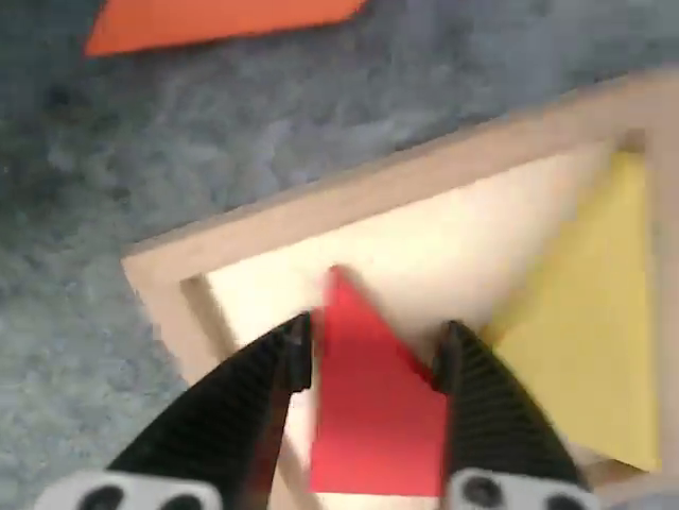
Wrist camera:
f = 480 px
- For this image, is the wooden tray seen at (351, 203) less than 20 cm away from the camera?
= yes
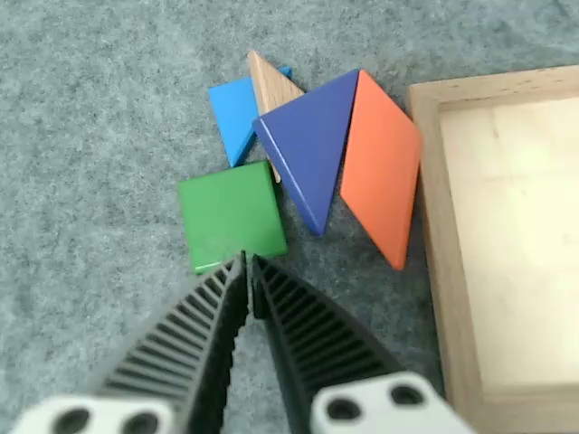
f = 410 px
- For this image, is the light blue triangle seen at (232, 116) less than 10 cm away from the camera?
= no
